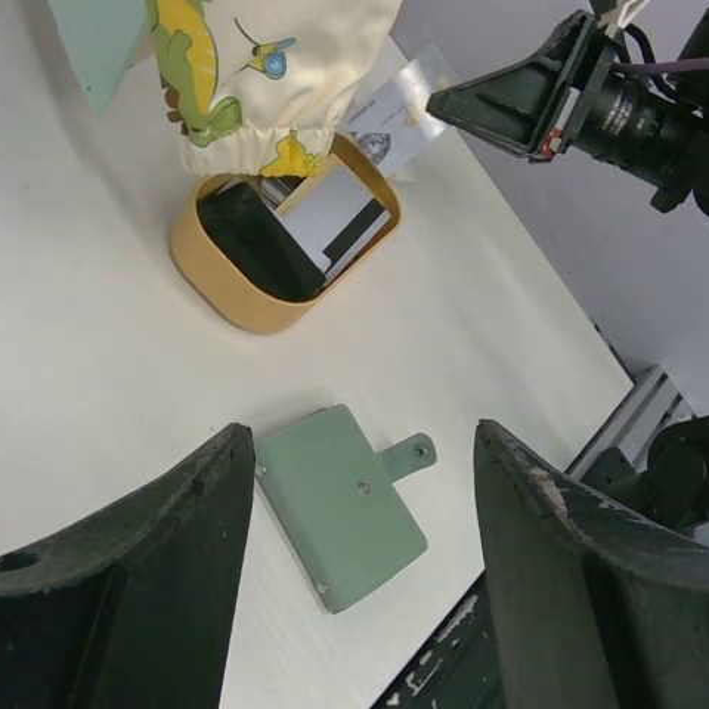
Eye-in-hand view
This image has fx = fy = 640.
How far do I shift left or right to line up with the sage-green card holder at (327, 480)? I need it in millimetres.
22 mm left
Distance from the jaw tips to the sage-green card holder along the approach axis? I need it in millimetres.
approximately 98 mm
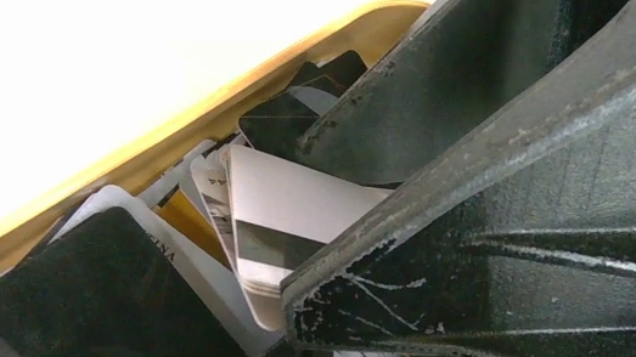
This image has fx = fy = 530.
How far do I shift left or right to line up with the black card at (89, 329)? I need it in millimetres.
61 mm left
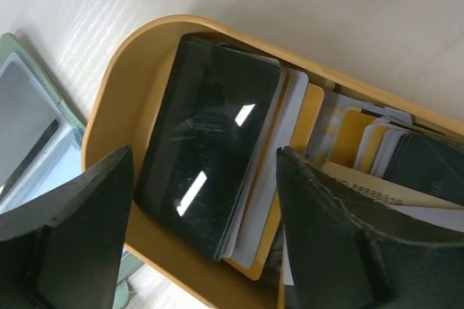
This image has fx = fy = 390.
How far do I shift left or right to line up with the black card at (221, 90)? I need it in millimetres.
7 mm right
